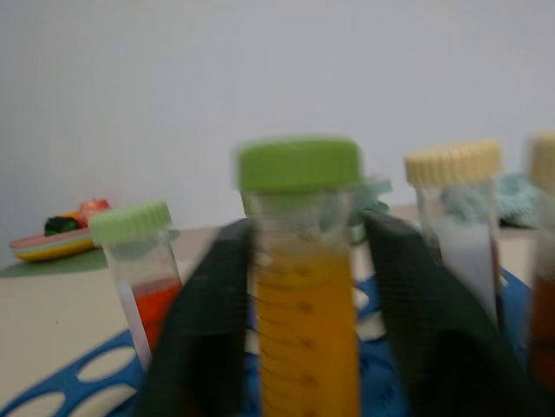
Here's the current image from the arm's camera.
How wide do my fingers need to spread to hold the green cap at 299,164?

1.3 centimeters.

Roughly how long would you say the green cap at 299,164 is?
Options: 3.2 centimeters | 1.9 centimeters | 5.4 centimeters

3.2 centimeters

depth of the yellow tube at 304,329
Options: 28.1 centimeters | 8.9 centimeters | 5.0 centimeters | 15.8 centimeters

8.9 centimeters

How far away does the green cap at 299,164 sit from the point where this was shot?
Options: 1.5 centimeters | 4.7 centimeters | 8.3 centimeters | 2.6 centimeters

8.3 centimeters

